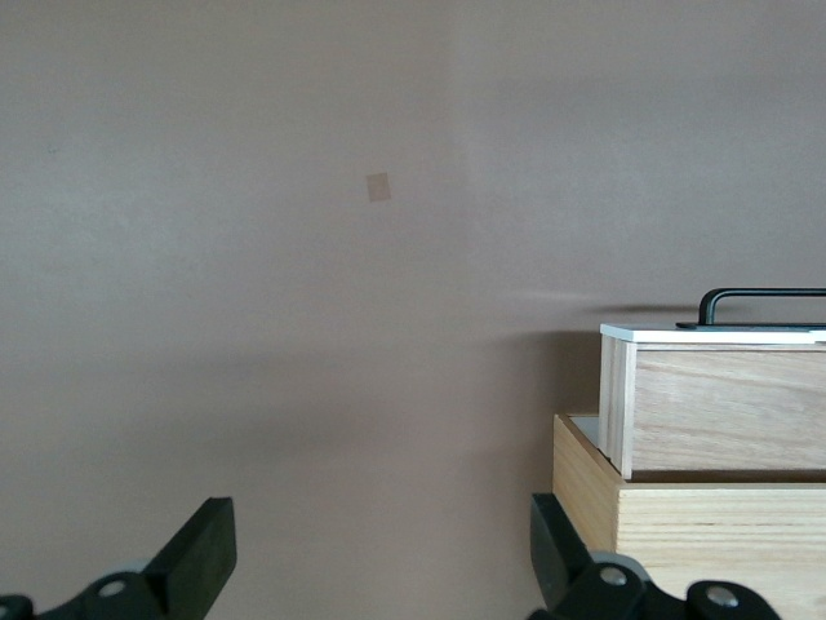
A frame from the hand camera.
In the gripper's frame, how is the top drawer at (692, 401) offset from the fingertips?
right: 24.0 centimetres, down: 3.1 centimetres and forward: 24.9 centimetres
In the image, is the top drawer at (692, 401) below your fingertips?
no
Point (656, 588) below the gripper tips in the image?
yes
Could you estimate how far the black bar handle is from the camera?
approximately 42.8 centimetres
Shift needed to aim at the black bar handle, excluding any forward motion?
right: 26.3 centimetres and up: 5.2 centimetres
